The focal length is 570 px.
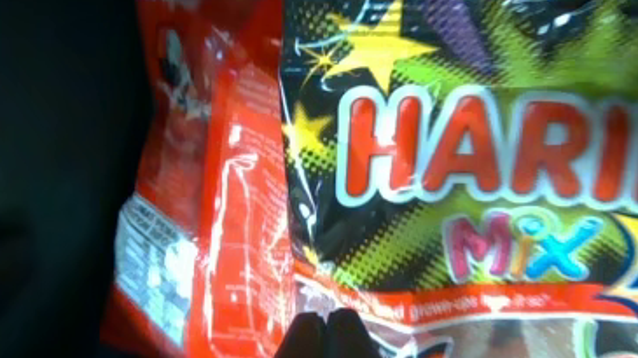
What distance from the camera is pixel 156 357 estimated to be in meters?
0.17

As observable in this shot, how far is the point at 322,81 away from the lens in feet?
0.36

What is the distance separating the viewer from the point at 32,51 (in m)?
0.13

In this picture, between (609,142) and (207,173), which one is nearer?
(609,142)

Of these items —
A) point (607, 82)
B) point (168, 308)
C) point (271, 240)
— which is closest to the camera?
point (607, 82)

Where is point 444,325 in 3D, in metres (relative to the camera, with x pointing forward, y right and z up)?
(0.122, 0.027, -0.031)

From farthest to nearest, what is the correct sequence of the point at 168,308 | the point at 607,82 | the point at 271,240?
the point at 168,308 > the point at 271,240 > the point at 607,82

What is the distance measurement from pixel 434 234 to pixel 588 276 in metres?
0.03

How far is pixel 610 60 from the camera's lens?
0.350 feet

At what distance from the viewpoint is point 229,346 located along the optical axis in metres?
0.15

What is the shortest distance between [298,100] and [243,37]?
2.8cm

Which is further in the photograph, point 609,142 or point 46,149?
point 46,149

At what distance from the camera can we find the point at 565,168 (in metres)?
0.11

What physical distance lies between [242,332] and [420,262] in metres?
0.05

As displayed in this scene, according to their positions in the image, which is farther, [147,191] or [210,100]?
[147,191]

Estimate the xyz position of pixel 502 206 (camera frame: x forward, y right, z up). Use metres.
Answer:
(0.116, 0.037, -0.006)

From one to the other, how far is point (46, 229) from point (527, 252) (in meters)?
0.12

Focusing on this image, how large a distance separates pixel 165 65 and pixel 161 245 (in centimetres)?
4.9

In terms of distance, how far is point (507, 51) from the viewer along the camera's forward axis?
10.6 centimetres

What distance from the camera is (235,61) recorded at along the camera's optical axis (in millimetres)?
133

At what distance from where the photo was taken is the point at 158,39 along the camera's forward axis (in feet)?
0.49

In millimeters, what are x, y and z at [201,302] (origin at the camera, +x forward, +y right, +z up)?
(149, -30, -32)
